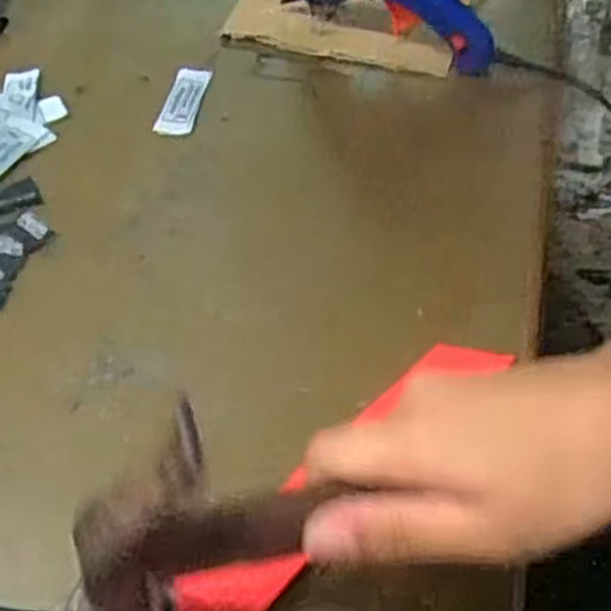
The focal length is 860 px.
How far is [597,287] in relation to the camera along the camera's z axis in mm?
751

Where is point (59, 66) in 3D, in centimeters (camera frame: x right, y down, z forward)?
(-15.7, -15.3, 55.1)

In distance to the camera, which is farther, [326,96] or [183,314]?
[326,96]

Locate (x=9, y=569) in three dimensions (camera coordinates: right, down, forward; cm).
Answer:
(-11.3, 10.0, 35.1)

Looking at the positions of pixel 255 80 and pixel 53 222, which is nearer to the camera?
pixel 53 222

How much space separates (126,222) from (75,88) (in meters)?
0.125

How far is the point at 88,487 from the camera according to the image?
14.63 inches

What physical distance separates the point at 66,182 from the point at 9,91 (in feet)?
0.263

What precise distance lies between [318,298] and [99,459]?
12.9 cm

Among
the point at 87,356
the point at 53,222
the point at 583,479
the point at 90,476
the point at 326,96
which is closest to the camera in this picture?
the point at 583,479

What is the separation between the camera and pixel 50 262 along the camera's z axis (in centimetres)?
44.8

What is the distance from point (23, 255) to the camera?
0.449m

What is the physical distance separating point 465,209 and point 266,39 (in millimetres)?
190

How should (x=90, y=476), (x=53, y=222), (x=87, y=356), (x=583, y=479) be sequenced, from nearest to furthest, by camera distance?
(x=583, y=479), (x=90, y=476), (x=87, y=356), (x=53, y=222)

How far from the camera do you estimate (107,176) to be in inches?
19.40

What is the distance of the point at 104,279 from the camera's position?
1.450 feet

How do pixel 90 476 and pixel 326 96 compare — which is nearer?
pixel 90 476

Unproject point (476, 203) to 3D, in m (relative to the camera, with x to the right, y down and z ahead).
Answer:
(0.097, -0.058, 0.483)

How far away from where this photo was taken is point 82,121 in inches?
20.56

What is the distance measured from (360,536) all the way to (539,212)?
0.876 ft

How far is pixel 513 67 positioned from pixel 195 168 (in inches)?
8.36

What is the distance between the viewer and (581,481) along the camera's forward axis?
271mm

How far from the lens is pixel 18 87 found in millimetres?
527
